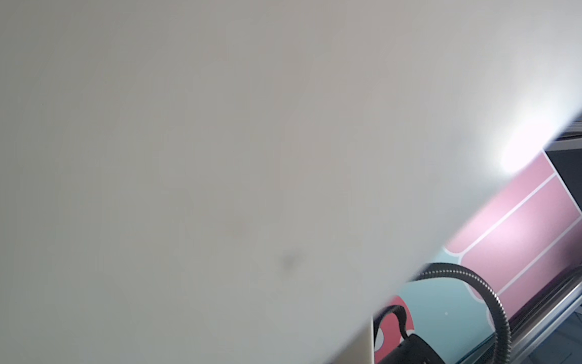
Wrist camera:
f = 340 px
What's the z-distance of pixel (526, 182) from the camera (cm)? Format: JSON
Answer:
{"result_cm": 76.4}
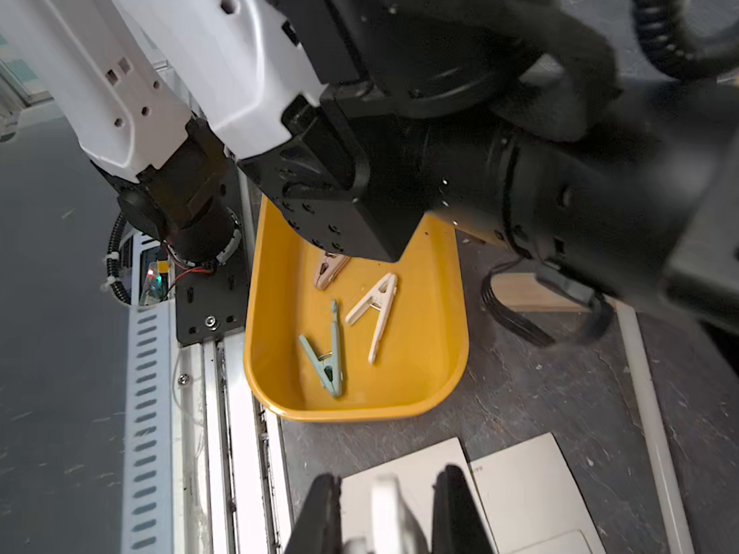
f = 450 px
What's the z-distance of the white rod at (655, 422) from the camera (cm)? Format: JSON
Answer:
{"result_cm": 33.1}
